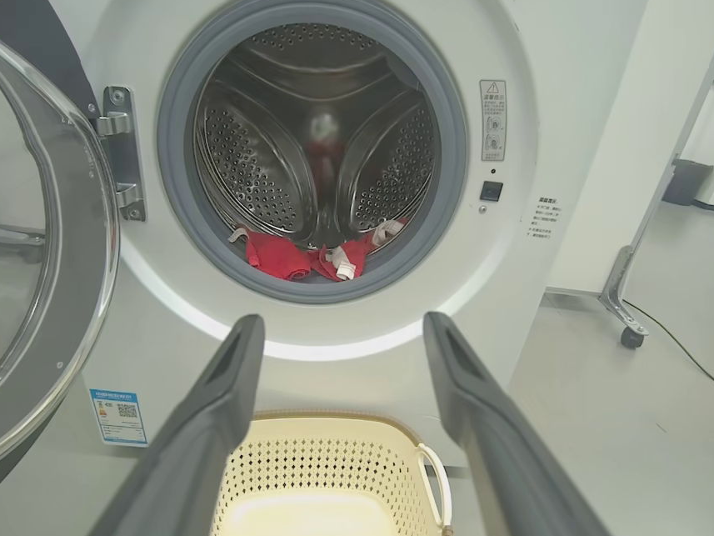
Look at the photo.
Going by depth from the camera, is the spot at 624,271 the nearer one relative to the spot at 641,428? nope
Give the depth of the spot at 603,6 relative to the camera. roughly 0.360 m
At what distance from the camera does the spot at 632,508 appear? roughly 0.642 m
